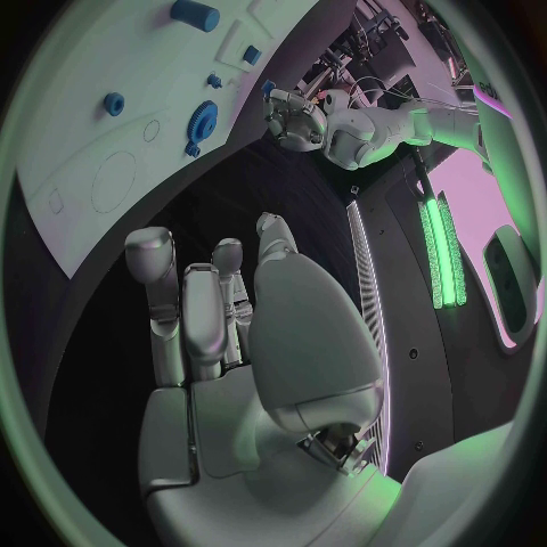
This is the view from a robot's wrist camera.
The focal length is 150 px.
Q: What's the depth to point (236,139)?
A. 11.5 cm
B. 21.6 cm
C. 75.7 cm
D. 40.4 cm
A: D
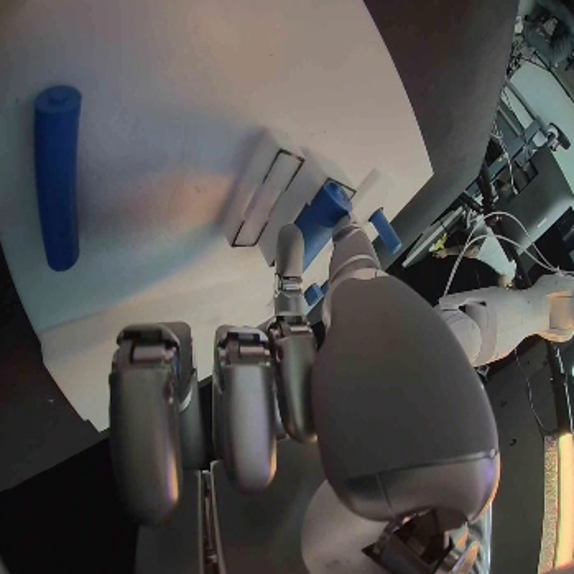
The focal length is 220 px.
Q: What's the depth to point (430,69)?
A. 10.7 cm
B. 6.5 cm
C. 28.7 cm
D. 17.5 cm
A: A
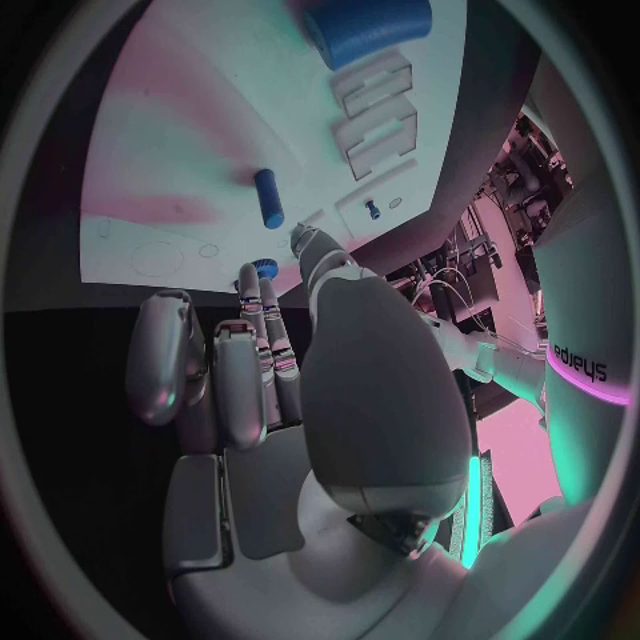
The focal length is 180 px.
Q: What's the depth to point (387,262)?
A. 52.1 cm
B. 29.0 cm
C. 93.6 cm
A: A
